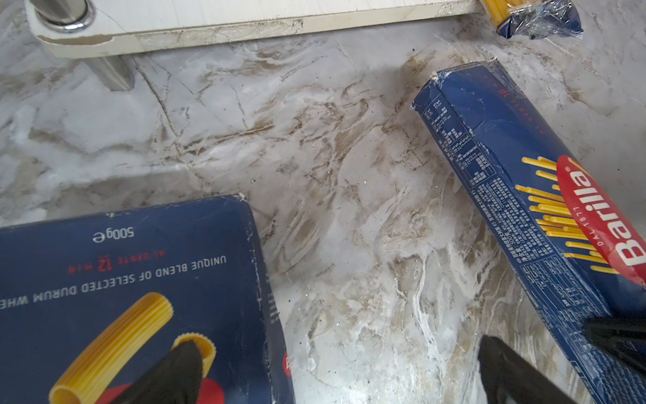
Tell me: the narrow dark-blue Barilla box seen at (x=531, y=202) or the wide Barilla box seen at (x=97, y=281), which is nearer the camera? the wide Barilla box
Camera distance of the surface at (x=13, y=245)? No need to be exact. ~15 cm
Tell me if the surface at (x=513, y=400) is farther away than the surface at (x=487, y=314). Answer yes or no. no
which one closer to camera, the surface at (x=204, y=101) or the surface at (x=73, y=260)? the surface at (x=73, y=260)
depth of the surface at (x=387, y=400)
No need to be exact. ~22 cm
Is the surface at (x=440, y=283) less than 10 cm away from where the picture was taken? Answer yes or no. no
